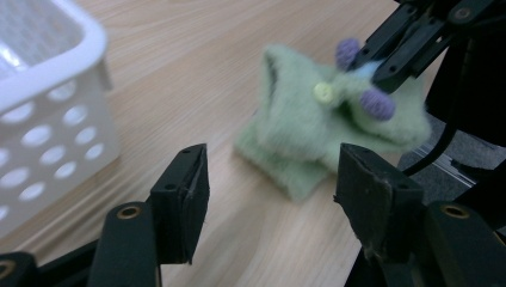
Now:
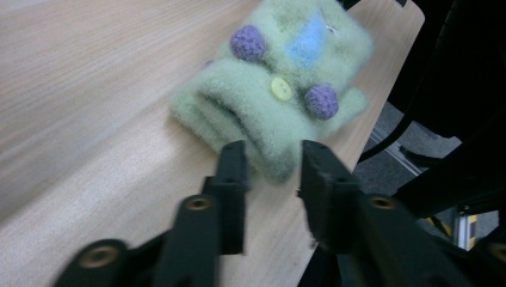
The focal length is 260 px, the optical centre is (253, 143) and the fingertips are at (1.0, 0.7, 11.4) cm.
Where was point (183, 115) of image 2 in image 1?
[245, 150]
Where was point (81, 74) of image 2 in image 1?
[170, 127]
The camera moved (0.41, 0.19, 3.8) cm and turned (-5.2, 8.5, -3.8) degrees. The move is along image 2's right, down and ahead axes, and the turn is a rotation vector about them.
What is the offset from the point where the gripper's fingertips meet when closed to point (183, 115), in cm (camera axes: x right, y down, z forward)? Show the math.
Same point in image 1: (245, 150)
Lens distortion: small
With the camera's turn undone = (245, 150) rotated by (5.2, -8.5, 3.8) degrees = (206, 124)
Shift in x = 206 - 183 = 23 px
Pixels from centre = 206 - 253 = -47 px
Depth = (focal length * move right - pixels from centre * move ahead) / shift = (260 * 0.41 - (-47) * 3.8) / 23 = (106.6 - (-178.6)) / 23 = 285.2 / 23 = 12.4 cm
Right of the camera = (x - centre x) * depth / focal length = (183 - 253) * 12.4 / 260 = -3.3 cm
Down from the camera = (y - centre y) * depth / focal length = (115 - 143) * 12.4 / 260 = -1.3 cm
Offset = (right, down, depth) - fingertips = (-3.3, -1.3, 12.4) - (1.0, 0.7, 11.4) = (-4.3, -2.0, 1.0) cm
Is that point where the fingertips would close? no
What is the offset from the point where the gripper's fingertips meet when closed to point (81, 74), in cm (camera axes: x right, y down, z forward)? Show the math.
Same point in image 1: (170, 127)
Lens distortion: small
With the camera's turn undone = (170, 127) rotated by (5.2, -8.5, 3.8) degrees = (126, 94)
Shift in x = 126 - 81 = 45 px
Pixels from centre = 126 - 253 = -127 px
Depth = (focal length * move right - pixels from centre * move ahead) / shift = (260 * 0.41 - (-127) * 3.8) / 45 = (106.6 - (-482.6)) / 45 = 589.2 / 45 = 13.1 cm
Right of the camera = (x - centre x) * depth / focal length = (81 - 253) * 13.1 / 260 = -8.7 cm
Down from the camera = (y - centre y) * depth / focal length = (74 - 143) * 13.1 / 260 = -3.5 cm
Offset = (right, down, depth) - fingertips = (-8.7, -3.5, 13.1) - (1.0, 0.7, 11.4) = (-9.7, -4.2, 1.7) cm
Is that point where the fingertips would close? no
